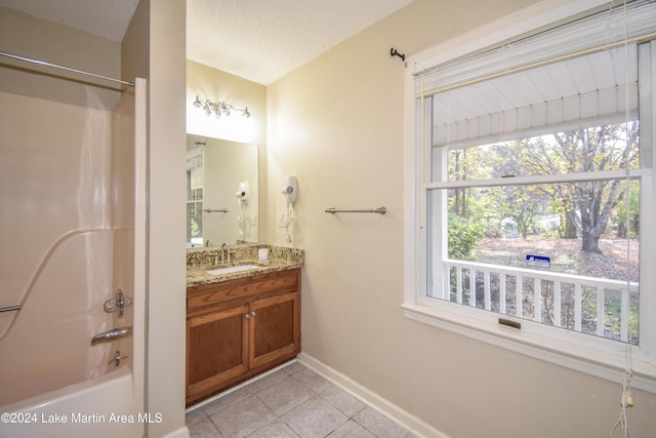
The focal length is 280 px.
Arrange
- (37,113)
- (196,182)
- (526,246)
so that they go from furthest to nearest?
1. (196,182)
2. (37,113)
3. (526,246)

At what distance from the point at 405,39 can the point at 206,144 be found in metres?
1.73

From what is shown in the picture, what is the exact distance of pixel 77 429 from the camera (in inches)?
46.8

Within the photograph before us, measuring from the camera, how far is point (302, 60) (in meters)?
2.33

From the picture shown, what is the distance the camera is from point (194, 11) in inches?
69.1

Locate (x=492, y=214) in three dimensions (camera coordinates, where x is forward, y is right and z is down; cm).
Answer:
(148, 87, -2)

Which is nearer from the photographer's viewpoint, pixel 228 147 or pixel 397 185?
pixel 397 185

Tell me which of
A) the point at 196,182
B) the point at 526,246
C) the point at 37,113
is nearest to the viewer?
the point at 526,246

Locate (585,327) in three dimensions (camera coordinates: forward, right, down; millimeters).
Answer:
(1211, 1112, 469)

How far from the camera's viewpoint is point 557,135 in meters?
1.27

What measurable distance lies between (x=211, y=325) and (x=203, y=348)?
0.15m

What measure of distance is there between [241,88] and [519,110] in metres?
2.22

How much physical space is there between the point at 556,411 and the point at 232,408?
1.80m

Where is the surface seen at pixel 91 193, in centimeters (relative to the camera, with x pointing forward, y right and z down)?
(193, -162, -18)

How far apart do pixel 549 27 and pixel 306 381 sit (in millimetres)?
2555

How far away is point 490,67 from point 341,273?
1546mm

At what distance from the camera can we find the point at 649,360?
1.04 m

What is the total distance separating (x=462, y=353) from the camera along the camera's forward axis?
4.88ft

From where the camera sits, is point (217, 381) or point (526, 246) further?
point (217, 381)

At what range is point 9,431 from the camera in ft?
3.48

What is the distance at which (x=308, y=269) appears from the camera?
2.42 m

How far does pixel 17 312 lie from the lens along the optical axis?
166 centimetres

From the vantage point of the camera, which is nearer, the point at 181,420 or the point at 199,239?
the point at 181,420
